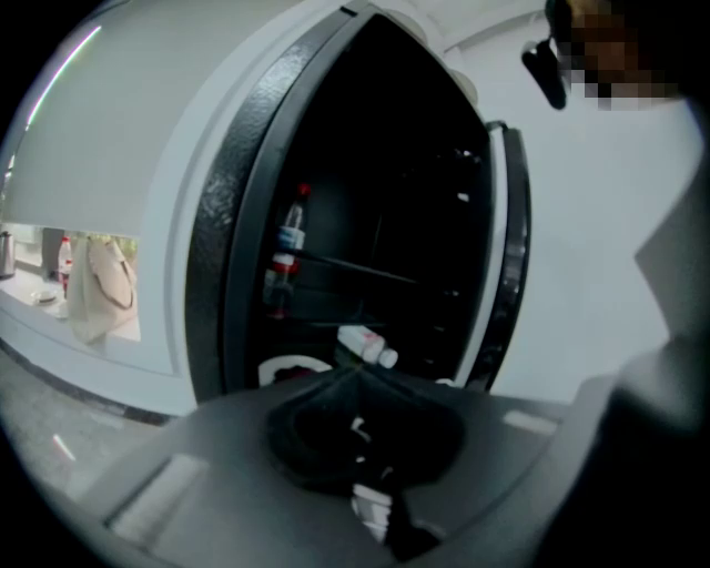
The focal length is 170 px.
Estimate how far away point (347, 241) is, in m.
0.440
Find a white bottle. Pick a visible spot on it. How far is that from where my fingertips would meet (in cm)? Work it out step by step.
Where the fingertips would meet: pixel (368, 360), depth: about 11.0 cm
White bottle: pixel (361, 340), depth: about 39.2 cm
Ahead = object depth - fingertip depth = 39.2 - 11.0 = 28.2 cm
Right of the fingertips: about 0.2 cm
Down from the fingertips: about 8.2 cm
Straight-line distance = sqrt(ahead^2 + right^2 + down^2) = sqrt(28.2^2 + 0.2^2 + 8.2^2) = 29.4 cm
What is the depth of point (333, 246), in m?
0.422
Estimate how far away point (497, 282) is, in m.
0.238
